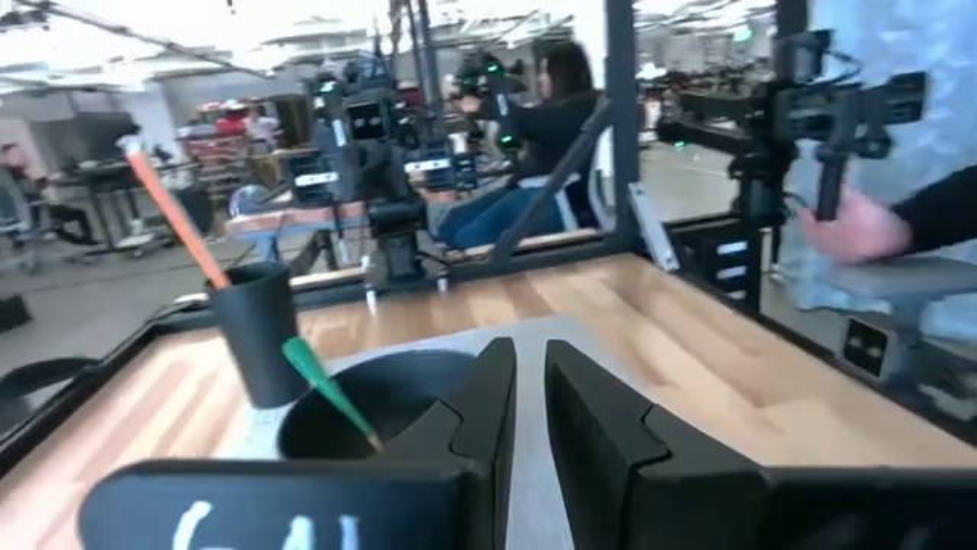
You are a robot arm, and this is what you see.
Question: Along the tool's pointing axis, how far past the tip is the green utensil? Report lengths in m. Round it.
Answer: About 0.23 m, forward only.

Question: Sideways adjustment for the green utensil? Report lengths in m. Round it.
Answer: From here, 0.16 m left.

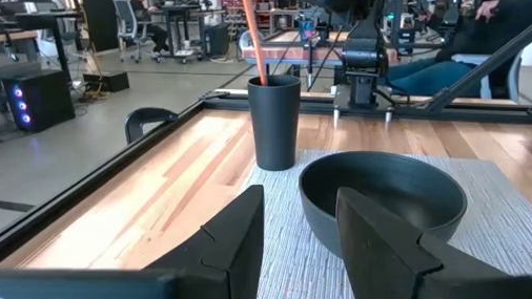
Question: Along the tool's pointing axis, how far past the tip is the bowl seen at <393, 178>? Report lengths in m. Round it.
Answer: About 0.25 m, forward only.

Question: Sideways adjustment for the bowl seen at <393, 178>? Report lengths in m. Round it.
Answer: From here, 0.12 m right.

